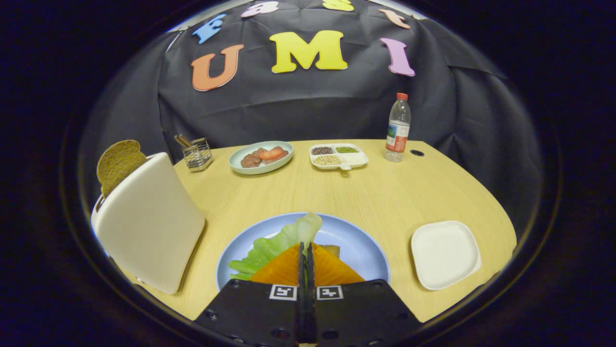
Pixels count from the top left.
Prompt: Which one is closer to the lens, the spot at <414, 243> or the spot at <424, 208>, in this image? Use a full sentence.
Response: The nearer to the camera, of the spot at <414, 243> and the spot at <424, 208>, is the spot at <414, 243>.

Prompt: At which pixel can you see the worktop, and how far away, in cm? If it isn't there, say "skip".
Response: <385, 193>, 30 cm

Prompt: Point to a blue plate, then give the depth in cm. If it isn't there, say "skip".
Response: <356, 243>, 18 cm

Prompt: What's the depth to the spot at <271, 99>? Roughly is fine. Use a full sentence.
Response: From the lens, the spot at <271, 99> is about 61 cm away.

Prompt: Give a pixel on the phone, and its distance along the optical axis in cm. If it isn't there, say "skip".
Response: skip

